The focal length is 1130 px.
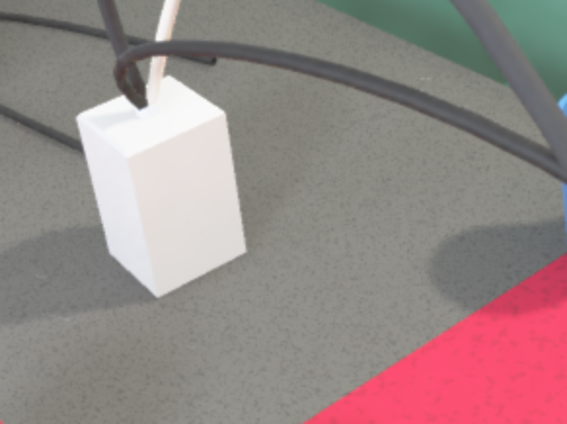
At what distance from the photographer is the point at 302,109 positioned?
2.388 ft

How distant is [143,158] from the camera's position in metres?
0.541

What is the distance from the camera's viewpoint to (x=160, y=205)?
1.837 feet

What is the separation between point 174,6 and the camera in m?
0.522

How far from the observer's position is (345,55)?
780mm
